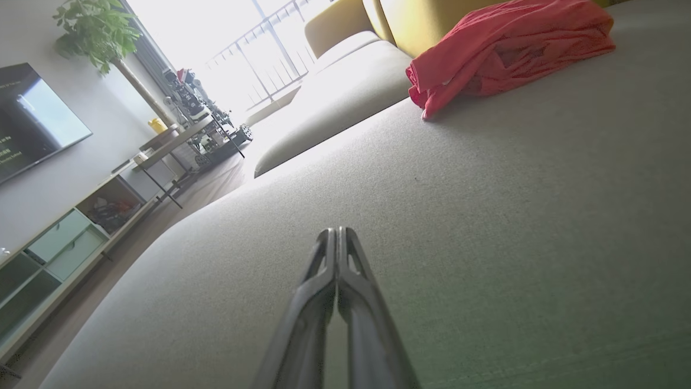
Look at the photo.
What's the depth to the potted plant at (95,29) in metres? In camera coordinates, the potted plant at (95,29) has a depth of 2.84 metres.
How far from the camera would you say the low cabinet at (43,259) is in metres? In camera coordinates, the low cabinet at (43,259) has a depth of 1.66 metres.
Along the viewing direction, how far away is the spot at (475,172) in metres? The spot at (475,172) appears at a camera distance of 0.26 metres.
Which is closer to where the photo was taken from, the spot at (292,65) or the spot at (61,73)? Between the spot at (292,65) and the spot at (61,73), the lens is nearest to the spot at (61,73).
Determine whether the spot at (135,210) is positioned farther from the camera than the spot at (116,142). True or false? false
What distance is there between the low cabinet at (43,259) and the potted plant at (95,29) in metres? The distance of the low cabinet at (43,259) from the potted plant at (95,29) is about 2.48 metres.
Could you work out the distance between the spot at (61,73) and the spot at (292,65) in metres? The spot at (61,73) and the spot at (292,65) are 2.47 metres apart.
Tell me the distance between the camera and the spot at (656,143). Answer in metres. The depth of the spot at (656,143) is 0.20 metres.
